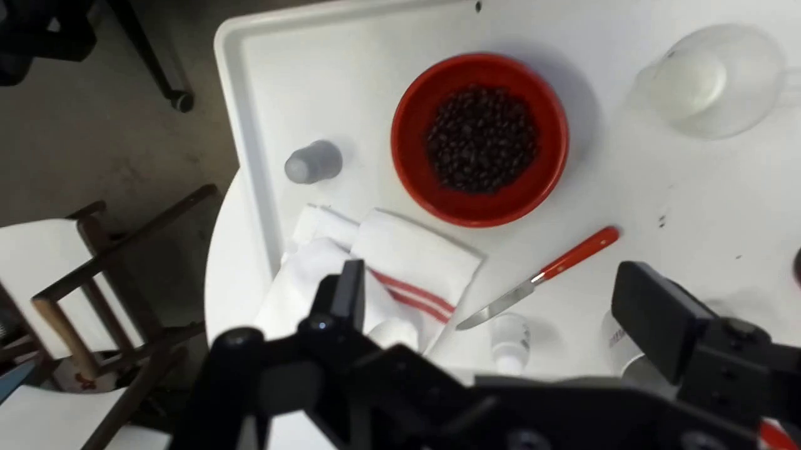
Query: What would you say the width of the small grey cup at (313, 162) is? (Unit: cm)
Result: 3.9 centimeters
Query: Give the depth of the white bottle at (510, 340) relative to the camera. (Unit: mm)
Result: 502 millimeters
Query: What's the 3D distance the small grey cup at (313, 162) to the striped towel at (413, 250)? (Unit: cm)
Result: 15.1 centimeters
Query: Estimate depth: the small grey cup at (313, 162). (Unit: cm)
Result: 48.2 centimeters
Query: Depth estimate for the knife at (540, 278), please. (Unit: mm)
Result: 505 millimeters
